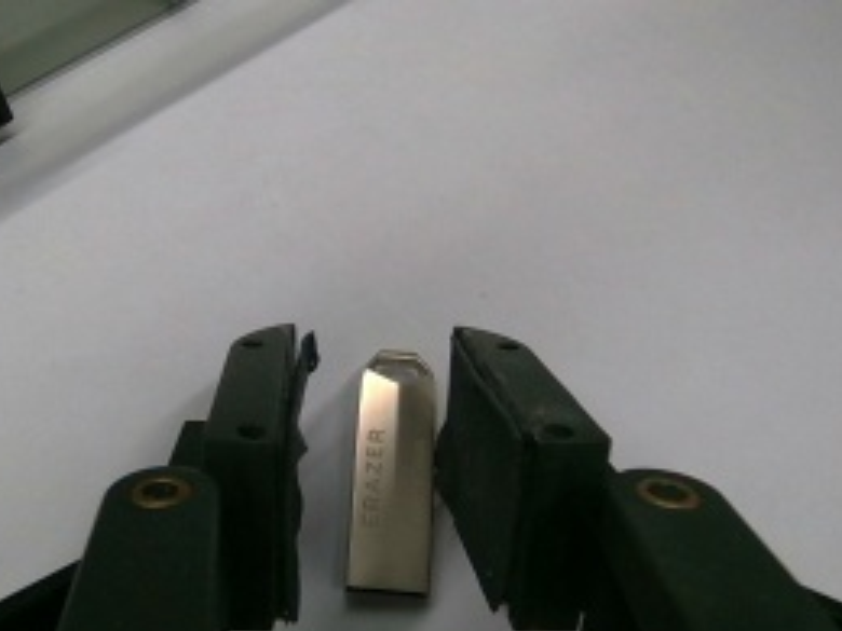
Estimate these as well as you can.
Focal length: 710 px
At what distance from the camera does the small silver USB stick appear, in m? Digits only. -> 0.107
Give your best guess for how wide the small silver USB stick is. Measure in m. Digits only. -> 0.012
The small silver USB stick — real length, in m? Digits only. -> 0.039
